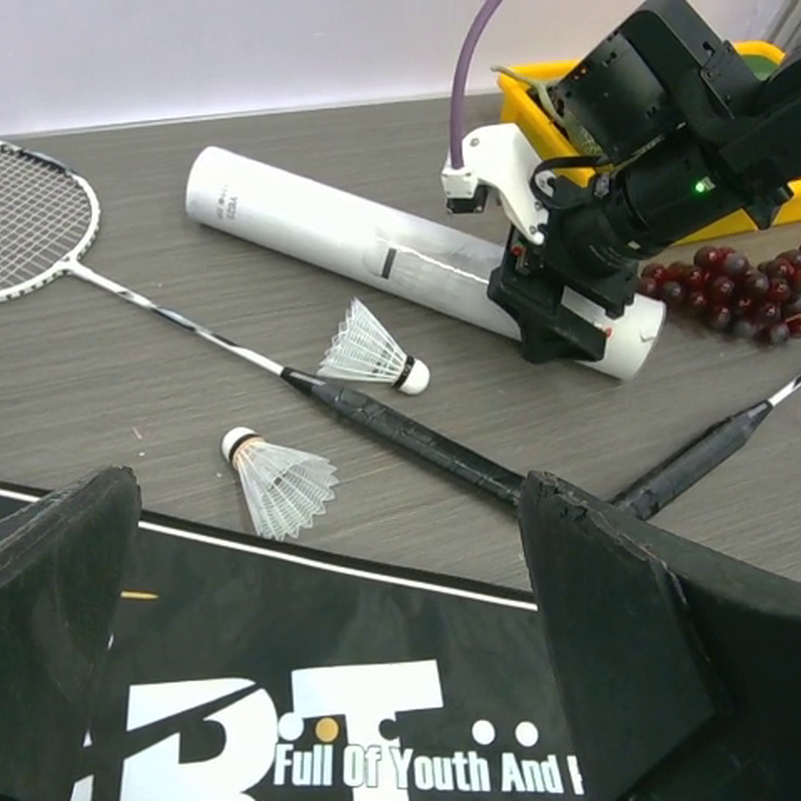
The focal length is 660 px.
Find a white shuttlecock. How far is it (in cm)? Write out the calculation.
Position in the image: (364, 351)
Edges: (334, 335), (427, 381)
Size in pixels = sqrt((427 - 334)^2 + (381 - 335)^2) = 104 px
Physical size ≈ 7.9 cm
Distance = focal length * physical size / size in pixels = 660 * 7.9 / 104 = 50.1 cm
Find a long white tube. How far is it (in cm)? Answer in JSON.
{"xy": [386, 249], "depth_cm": 51.4}
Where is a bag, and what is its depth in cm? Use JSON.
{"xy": [279, 668], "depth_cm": 36.2}
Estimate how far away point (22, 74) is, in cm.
61.4
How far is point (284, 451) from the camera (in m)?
0.417
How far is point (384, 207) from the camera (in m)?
0.531
